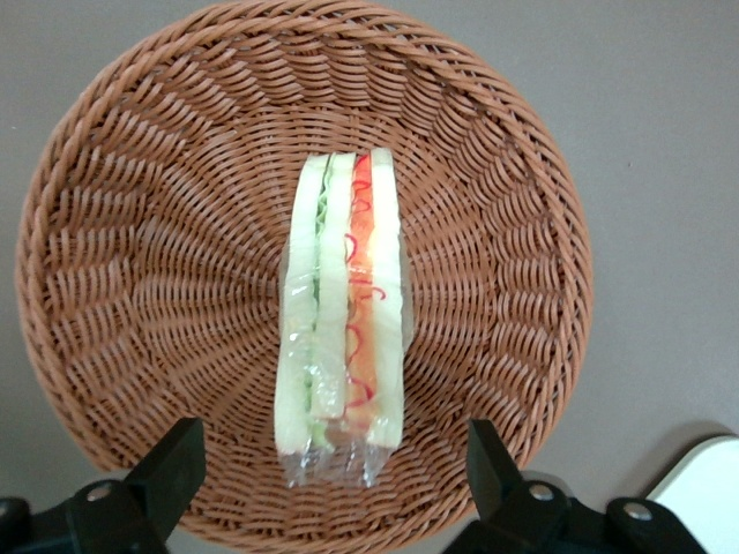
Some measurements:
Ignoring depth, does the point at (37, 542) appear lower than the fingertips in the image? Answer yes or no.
yes

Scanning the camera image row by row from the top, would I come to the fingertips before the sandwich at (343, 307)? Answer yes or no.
no

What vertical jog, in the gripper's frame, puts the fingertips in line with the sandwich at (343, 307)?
1.6 inches up

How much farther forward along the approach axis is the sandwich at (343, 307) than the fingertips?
around 0.7 inches

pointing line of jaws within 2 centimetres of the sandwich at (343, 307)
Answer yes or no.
no

